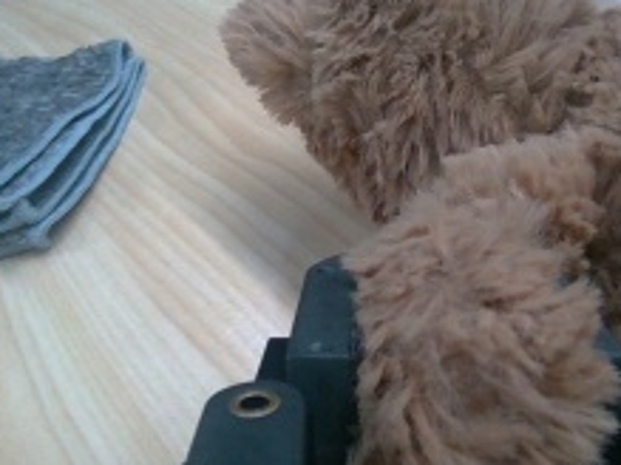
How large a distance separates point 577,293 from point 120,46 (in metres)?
0.288

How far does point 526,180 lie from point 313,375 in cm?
4.3

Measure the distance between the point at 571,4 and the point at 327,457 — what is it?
0.107 meters

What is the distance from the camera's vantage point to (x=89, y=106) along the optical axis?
28.4 centimetres

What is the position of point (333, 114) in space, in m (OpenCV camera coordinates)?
(0.007, -0.034, 0.182)

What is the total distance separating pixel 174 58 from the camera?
0.342 metres

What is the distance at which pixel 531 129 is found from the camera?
0.128 metres

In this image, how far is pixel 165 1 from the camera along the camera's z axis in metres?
0.398

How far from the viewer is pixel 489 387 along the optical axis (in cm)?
6.7

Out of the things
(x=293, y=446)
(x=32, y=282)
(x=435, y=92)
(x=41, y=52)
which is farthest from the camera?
(x=41, y=52)

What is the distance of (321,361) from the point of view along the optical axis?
0.073 meters

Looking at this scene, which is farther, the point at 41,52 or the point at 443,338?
the point at 41,52

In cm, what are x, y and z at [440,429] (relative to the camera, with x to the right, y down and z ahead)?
(1.4, 2.2, 6.5)

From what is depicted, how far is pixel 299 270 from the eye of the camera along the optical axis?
219 millimetres

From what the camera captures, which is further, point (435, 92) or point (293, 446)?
point (435, 92)

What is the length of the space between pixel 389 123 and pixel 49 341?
0.132 meters

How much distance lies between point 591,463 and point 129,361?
0.163m

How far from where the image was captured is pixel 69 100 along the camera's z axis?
29.3 centimetres

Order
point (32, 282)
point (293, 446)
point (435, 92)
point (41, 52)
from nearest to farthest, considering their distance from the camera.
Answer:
point (293, 446) < point (435, 92) < point (32, 282) < point (41, 52)

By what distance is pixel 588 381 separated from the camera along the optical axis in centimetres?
6.6

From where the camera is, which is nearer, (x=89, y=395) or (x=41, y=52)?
(x=89, y=395)

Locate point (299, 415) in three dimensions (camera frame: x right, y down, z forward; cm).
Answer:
(-0.1, 2.0, 6.7)
